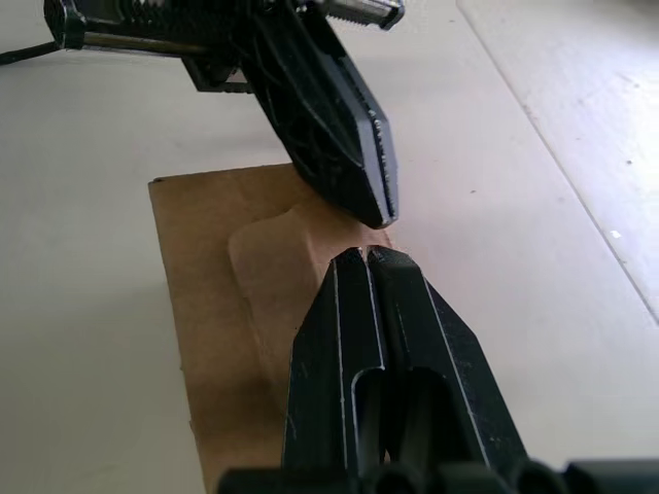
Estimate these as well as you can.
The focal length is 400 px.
(1) What is the depth value of pixel (555, 311) (millimeters)?
Solution: 179 millimetres
(2) Check whether pixel (361, 190) lies at a greater depth than pixel (531, 160). (Y/N)
Solution: N
(3) For this image, determine the depth of pixel (179, 220). (Unit: millimeters)
Solution: 119 millimetres
